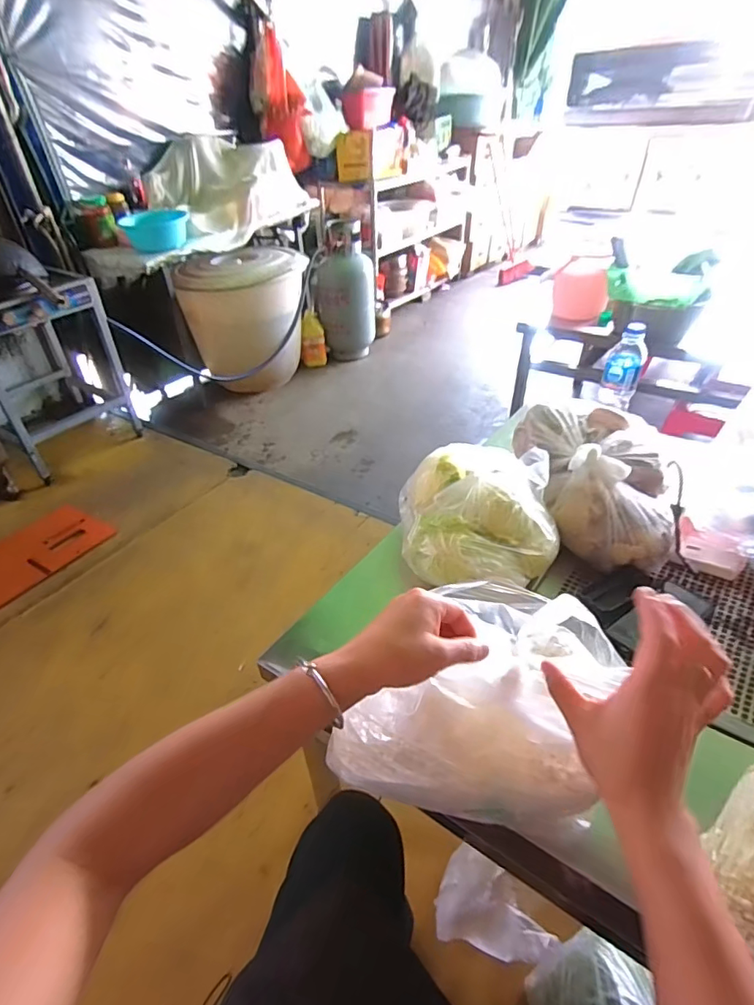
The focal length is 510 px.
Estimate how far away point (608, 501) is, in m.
0.714
